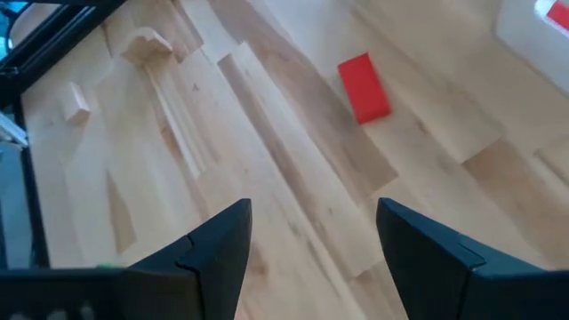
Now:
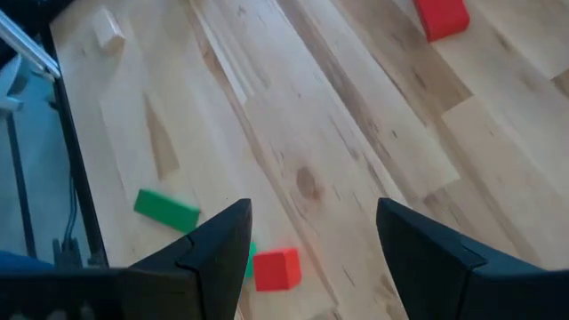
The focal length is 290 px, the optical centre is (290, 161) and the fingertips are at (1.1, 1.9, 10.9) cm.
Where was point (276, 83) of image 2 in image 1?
[225, 158]
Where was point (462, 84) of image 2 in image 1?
[389, 165]
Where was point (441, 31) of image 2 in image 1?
[368, 115]
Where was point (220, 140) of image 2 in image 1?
[174, 215]
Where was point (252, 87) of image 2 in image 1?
[203, 162]
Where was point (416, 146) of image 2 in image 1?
[350, 223]
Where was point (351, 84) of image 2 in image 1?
[292, 162]
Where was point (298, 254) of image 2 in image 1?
out of view
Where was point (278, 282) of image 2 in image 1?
out of view
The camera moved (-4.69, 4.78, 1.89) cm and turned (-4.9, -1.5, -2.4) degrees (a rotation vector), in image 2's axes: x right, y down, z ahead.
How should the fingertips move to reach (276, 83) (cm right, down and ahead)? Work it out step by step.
In image 1: (225, 158)
Lens distortion: small
Corrected for the turn = (225, 158) rotated by (4.9, 1.5, 2.4) degrees = (233, 131)
Parallax in y = 131 - 83 = 48 px
Pixels from centre = 131 - 161 = -30 px
Depth = (focal length * move down - pixels from centre * move ahead) / parallax = (290 * 4.78 - (-30) * 1.89) / 48 = (1386.2 - (-56.7)) / 48 = 1442.9 / 48 = 30.1 cm
Right of the camera = (x - centre x) * depth / focal length = (276 - 290) * 30.1 / 290 = -1.5 cm
Down from the camera = (y - centre y) * depth / focal length = (83 - 161) * 30.1 / 290 = -8.1 cm
From the fingertips = (right, down, depth) - fingertips = (-1.5, -8.1, 30.1) - (1.1, 1.9, 10.9) = (-2.6, -10.0, 19.2) cm
Between the fingers? no
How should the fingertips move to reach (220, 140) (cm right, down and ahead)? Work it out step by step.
In image 1: (174, 215)
Lens distortion: small
Corrected for the turn = (174, 215) rotated by (4.9, 1.5, 2.4) degrees = (182, 185)
Parallax in y = 185 - 140 = 45 px
Pixels from centre = 185 - 161 = 24 px
Depth = (focal length * move down - pixels from centre * move ahead) / parallax = (290 * 4.78 - 24 * 1.89) / 45 = (1386.2 - 45.36) / 45 = 1340.84 / 45 = 29.8 cm
Right of the camera = (x - centre x) * depth / focal length = (220 - 290) * 29.8 / 290 = -7.2 cm
Down from the camera = (y - centre y) * depth / focal length = (140 - 161) * 29.8 / 290 = -2.2 cm
From the fingertips = (right, down, depth) - fingertips = (-7.2, -2.2, 29.8) - (1.1, 1.9, 10.9) = (-8.3, -4.1, 18.9) cm
Between the fingers? no
